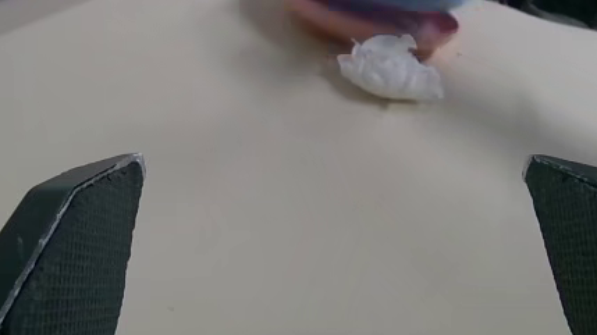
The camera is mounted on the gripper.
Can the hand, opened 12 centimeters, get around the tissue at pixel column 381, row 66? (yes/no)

Yes.

